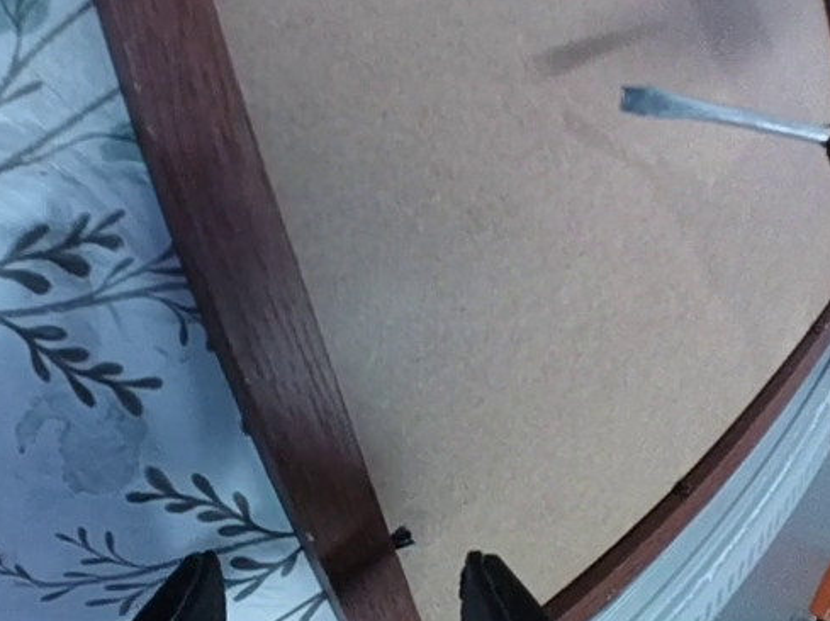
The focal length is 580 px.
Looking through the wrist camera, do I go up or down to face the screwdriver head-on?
up
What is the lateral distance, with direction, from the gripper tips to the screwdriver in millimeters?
right: 61 mm
